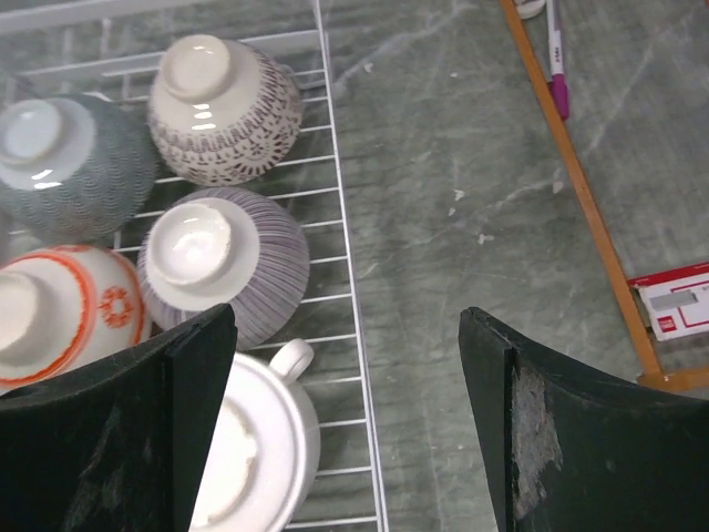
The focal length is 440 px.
<question>Between pixel (468,507) and pixel (213,320), which is nearer the lens?</question>
<answer>Pixel (213,320)</answer>
<question>What's the camera depth reading for pixel (575,392)?</question>
<answer>7.3 centimeters</answer>
<question>Ranking pixel (376,299) and pixel (526,367) by distance from the camera, which comes out farther?</question>
<answer>Pixel (376,299)</answer>
<question>Estimate, in the real 3D scene, the distance from pixel (343,284) to pixel (526,367).</question>
<answer>25.1 centimeters</answer>
<question>Give the depth of pixel (343,284) relative to the camera.</question>
<answer>33.6 centimeters</answer>
<question>Tell me the distance from the camera to pixel (387,190).</question>
<answer>35.5 centimeters</answer>
<question>How far is pixel (213,320) from pixel (575,392)?</question>
<answer>9.9 centimeters</answer>
